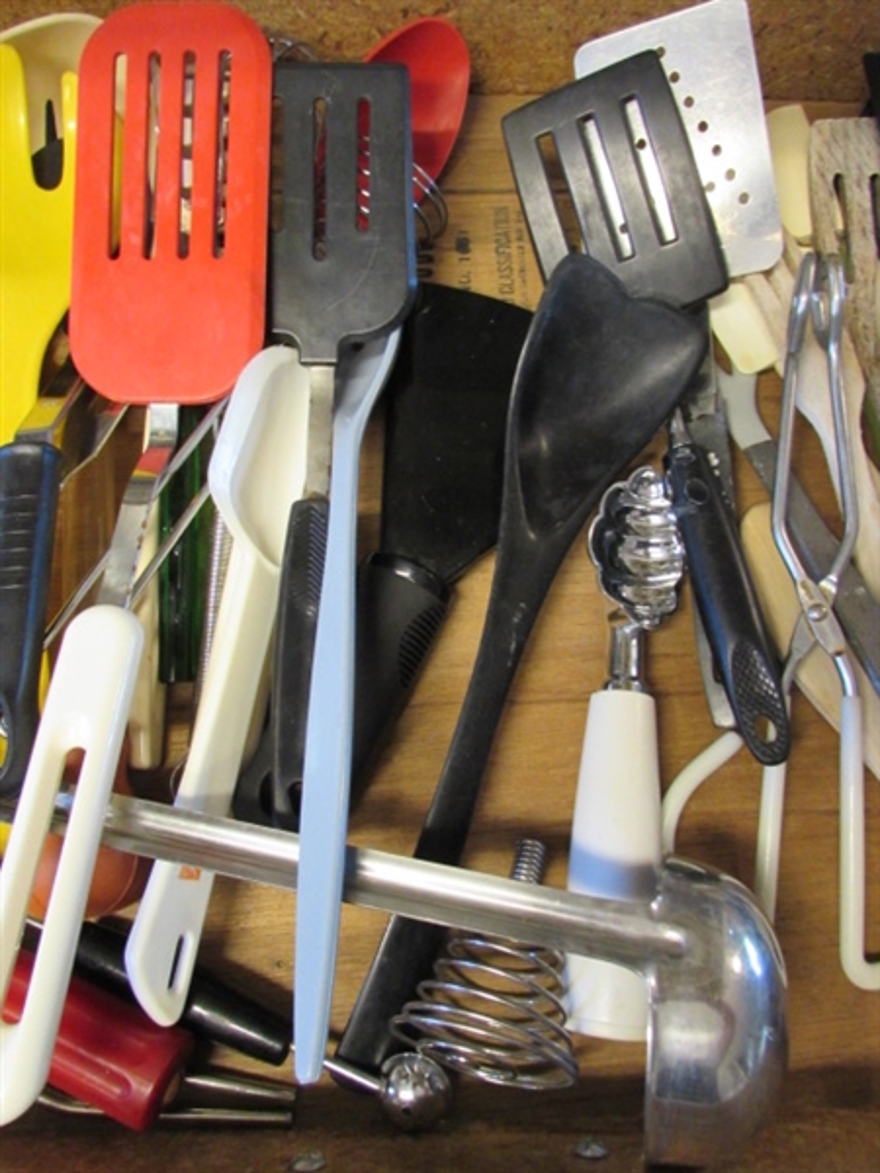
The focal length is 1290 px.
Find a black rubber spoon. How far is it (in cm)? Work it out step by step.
Position in the image: (542, 513)
Endpoints: (360, 1064), (624, 290)
Apparent span = √((624 − 360)² + (1064 − 290)²) = 818 px
Actual span ≈ 30.0 cm
Distance = focal length × actual span / apparent span = 1290 × 30.0 / 818 = 47.3 cm
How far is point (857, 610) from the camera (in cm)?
47.1
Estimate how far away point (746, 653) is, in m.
0.46
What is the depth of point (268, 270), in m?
0.46
